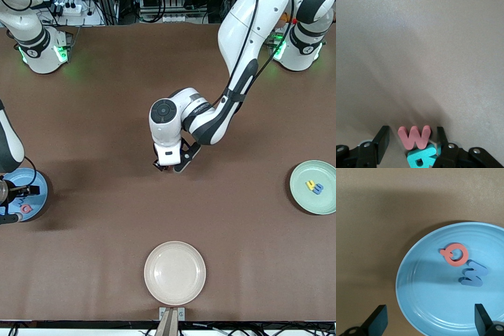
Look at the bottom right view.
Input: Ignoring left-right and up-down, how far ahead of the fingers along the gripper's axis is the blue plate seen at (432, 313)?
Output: 7 cm
